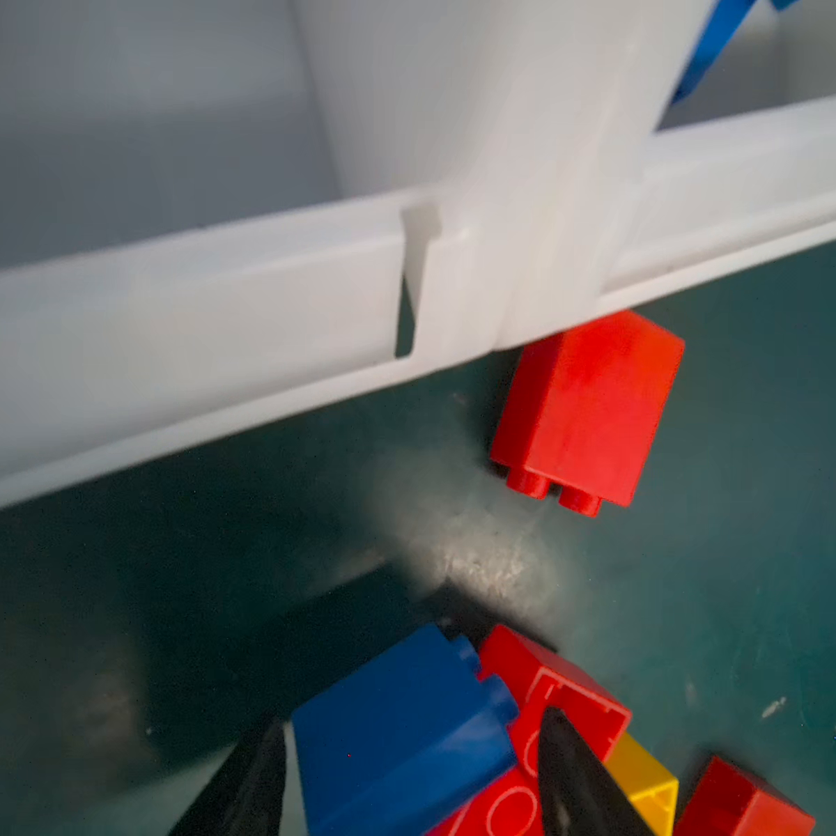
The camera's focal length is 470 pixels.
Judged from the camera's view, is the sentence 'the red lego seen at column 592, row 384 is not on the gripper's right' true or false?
false
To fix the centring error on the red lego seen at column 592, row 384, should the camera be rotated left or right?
right
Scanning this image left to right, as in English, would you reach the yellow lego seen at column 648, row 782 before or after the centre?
after
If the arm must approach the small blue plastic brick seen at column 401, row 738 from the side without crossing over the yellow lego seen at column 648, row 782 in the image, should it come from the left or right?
left
